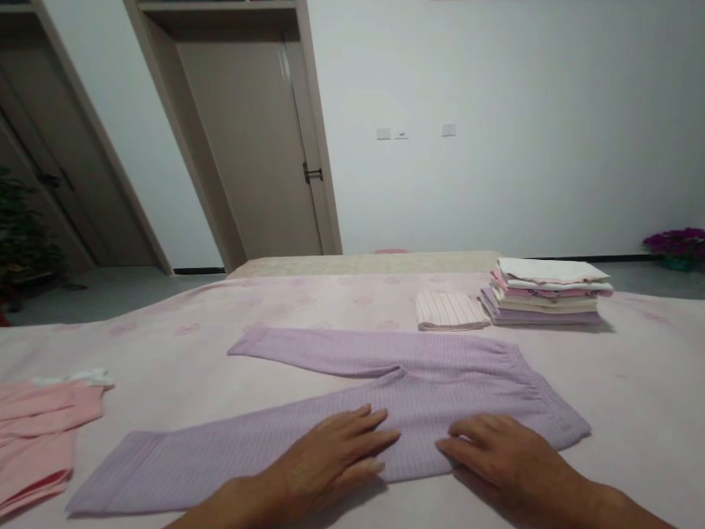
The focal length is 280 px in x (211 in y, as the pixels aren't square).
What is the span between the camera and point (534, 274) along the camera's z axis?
50.5 cm

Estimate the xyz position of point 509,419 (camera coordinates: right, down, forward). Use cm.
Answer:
(17.9, 23.4, 29.5)

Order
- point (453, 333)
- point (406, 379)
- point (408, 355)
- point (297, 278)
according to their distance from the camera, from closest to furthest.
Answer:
point (406, 379)
point (408, 355)
point (453, 333)
point (297, 278)

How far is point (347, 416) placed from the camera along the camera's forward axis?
0.381 metres

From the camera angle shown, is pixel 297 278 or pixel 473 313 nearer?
pixel 473 313

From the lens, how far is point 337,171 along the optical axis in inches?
121.15

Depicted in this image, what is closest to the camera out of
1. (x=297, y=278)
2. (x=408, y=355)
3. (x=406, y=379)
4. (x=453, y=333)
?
(x=406, y=379)

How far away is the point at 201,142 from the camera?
73.71 inches

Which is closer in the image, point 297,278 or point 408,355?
point 408,355

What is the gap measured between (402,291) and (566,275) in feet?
1.326

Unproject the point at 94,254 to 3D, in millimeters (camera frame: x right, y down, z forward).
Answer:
(-2007, -103, 2558)

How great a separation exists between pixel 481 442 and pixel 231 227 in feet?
7.303

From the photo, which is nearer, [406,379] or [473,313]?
[406,379]

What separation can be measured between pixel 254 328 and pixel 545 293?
2.037 ft

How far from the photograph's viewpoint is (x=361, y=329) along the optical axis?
0.603 m

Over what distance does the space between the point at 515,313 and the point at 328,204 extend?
1.671 m

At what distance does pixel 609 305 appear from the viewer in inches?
24.48

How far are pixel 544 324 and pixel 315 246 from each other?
2.017m

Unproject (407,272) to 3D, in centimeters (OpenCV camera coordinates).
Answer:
(19.0, 3.5, 91.8)

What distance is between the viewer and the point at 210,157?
1.944 m

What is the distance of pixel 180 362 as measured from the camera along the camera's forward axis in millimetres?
576

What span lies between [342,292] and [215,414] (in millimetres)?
443

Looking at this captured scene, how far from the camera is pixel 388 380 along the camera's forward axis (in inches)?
17.10
